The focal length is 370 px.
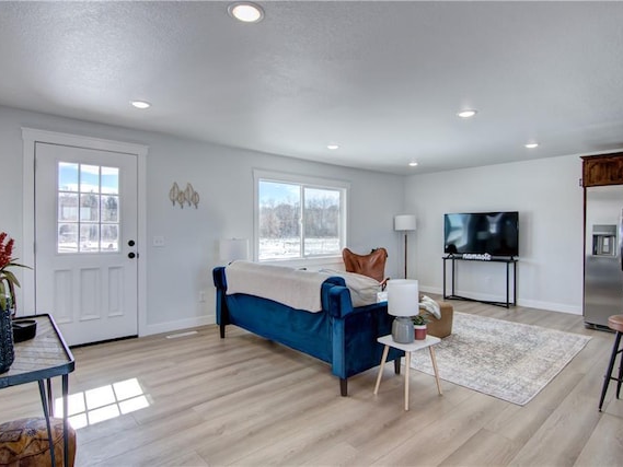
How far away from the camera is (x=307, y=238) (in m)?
6.14

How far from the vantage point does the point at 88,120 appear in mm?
3938

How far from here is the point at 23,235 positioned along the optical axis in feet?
11.9

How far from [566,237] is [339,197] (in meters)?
3.59

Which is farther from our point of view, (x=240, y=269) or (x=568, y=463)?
(x=240, y=269)

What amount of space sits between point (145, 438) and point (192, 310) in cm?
253

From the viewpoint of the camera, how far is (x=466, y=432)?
7.53ft

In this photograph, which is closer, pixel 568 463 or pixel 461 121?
pixel 568 463

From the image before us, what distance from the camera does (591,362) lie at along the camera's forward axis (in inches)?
136

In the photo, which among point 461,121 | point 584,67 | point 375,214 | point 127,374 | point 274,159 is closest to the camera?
point 584,67

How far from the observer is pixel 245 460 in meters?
2.04

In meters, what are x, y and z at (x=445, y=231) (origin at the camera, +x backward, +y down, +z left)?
(-6.78, -0.04, -2.47)

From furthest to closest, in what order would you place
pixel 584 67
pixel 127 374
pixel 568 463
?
1. pixel 127 374
2. pixel 584 67
3. pixel 568 463

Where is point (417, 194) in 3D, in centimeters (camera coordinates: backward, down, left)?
(-749, -80, -217)

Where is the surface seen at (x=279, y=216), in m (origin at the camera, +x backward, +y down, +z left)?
(-5.74, -0.27, 0.49)

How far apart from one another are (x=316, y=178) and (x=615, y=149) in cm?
425

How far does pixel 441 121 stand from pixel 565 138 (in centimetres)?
184

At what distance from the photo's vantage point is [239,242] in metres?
4.68

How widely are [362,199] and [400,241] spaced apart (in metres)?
1.40

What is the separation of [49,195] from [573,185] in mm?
6732

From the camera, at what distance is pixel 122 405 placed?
2679mm

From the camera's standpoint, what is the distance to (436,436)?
88.5 inches

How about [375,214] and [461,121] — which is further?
[375,214]
